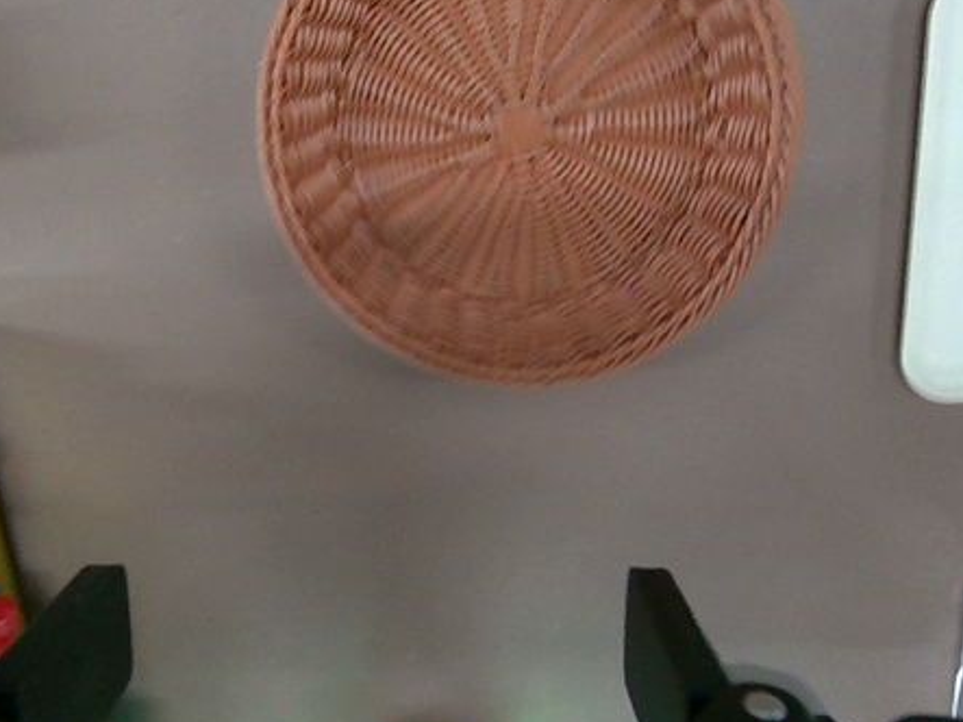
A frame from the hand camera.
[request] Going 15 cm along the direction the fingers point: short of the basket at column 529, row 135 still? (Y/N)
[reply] Y
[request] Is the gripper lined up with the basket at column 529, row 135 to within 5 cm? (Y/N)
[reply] N
